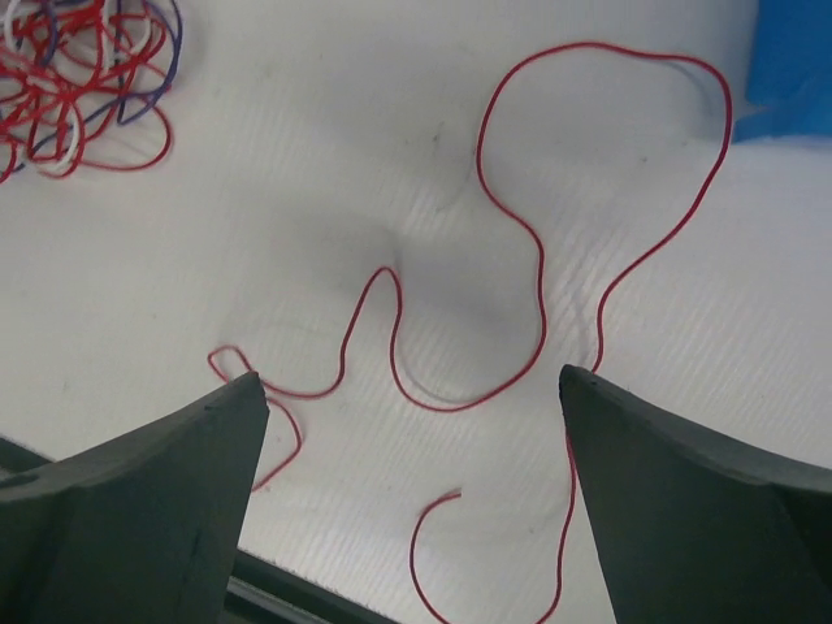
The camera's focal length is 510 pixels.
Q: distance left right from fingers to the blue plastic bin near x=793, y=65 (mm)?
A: Right: 124 millimetres
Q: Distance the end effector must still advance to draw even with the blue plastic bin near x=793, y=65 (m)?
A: About 0.088 metres
